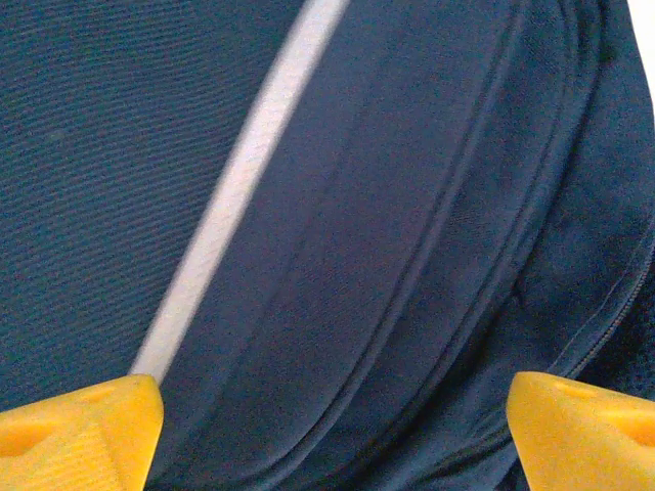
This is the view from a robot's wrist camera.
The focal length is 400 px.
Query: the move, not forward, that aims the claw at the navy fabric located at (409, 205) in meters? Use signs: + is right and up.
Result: 0.024, 0.029
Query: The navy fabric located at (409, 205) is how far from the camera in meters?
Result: 0.125
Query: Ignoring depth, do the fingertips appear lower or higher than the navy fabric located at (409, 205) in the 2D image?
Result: lower
